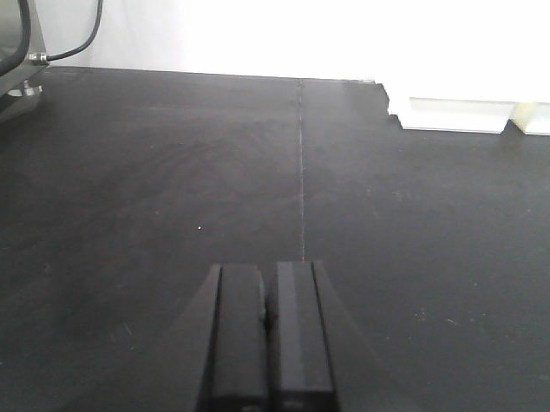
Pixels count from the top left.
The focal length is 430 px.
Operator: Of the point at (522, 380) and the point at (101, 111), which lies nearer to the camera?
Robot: It looks like the point at (522, 380) is nearer.
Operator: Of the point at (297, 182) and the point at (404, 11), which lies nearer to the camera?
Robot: It looks like the point at (297, 182) is nearer.
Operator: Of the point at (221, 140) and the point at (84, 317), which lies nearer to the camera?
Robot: It looks like the point at (84, 317) is nearer.
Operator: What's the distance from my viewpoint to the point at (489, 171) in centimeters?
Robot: About 48.9 cm.
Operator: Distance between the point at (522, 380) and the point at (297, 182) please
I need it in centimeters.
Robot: It's about 25.9 cm.
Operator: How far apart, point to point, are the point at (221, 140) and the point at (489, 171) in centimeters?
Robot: Roughly 31.3 cm.
